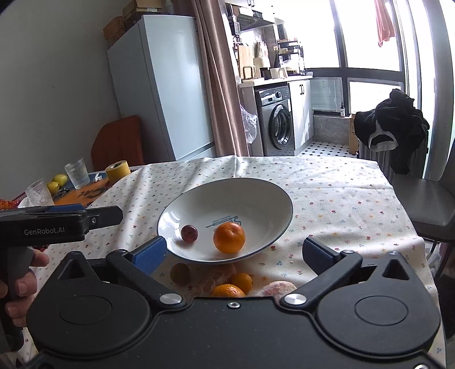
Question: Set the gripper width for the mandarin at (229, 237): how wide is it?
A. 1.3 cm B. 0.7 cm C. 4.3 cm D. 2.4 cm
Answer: C

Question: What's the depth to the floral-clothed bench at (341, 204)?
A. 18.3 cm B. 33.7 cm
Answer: B

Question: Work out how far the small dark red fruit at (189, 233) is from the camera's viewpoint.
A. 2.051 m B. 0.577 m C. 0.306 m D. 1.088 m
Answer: C

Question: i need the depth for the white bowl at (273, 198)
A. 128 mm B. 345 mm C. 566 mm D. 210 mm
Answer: B

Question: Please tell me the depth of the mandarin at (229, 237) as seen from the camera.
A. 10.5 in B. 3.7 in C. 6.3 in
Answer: A

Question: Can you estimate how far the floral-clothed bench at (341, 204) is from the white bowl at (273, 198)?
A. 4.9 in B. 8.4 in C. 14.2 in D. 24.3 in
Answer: A

